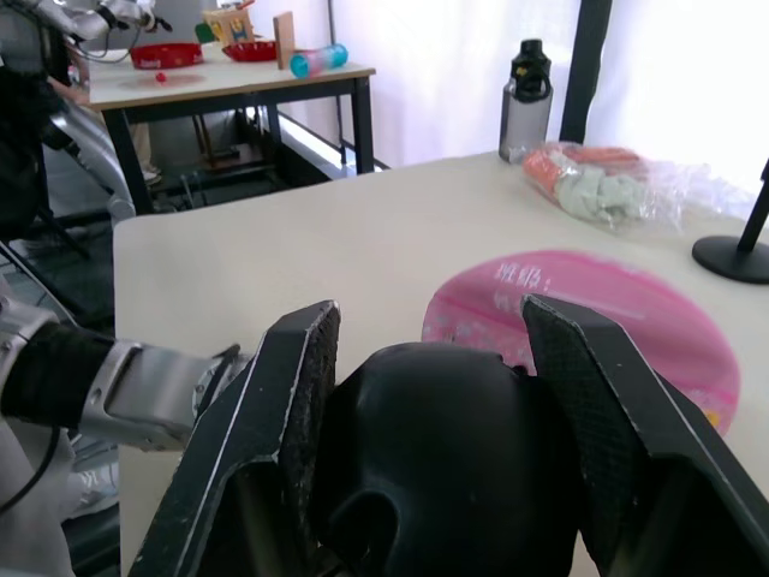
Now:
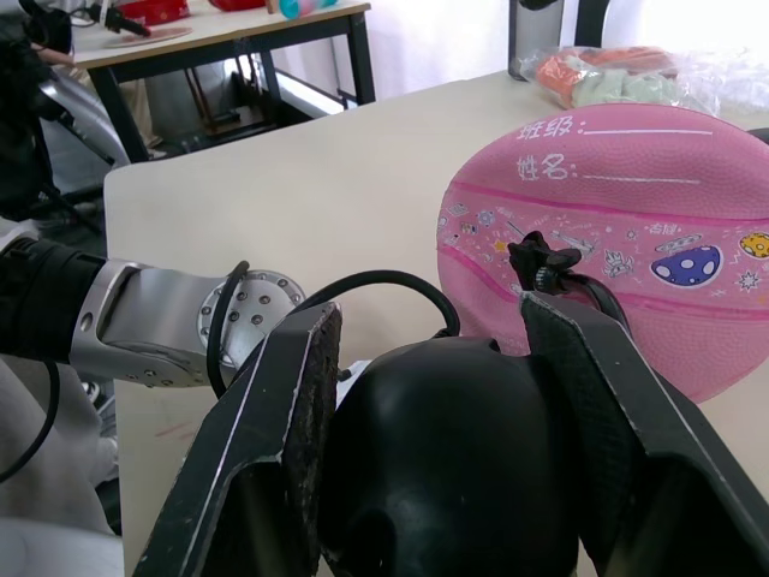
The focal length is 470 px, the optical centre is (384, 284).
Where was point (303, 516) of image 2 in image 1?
on the gripper
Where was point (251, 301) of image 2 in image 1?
hidden
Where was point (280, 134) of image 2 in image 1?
[285, 196]
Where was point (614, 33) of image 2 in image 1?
[596, 129]
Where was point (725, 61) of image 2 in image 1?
[687, 176]
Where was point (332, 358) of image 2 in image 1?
on the gripper
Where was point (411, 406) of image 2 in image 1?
on the gripper
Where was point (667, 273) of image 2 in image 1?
hidden
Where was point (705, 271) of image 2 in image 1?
hidden
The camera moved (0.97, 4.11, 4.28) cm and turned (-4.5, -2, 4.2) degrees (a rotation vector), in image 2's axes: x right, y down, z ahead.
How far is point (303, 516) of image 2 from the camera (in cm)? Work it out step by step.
Match in image 1: it moves with the camera, so can't triangulate
Depth: about 6.3 cm
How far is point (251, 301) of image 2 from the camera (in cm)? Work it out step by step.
Match in image 1: hidden, so can't triangulate
Depth: about 24.6 cm
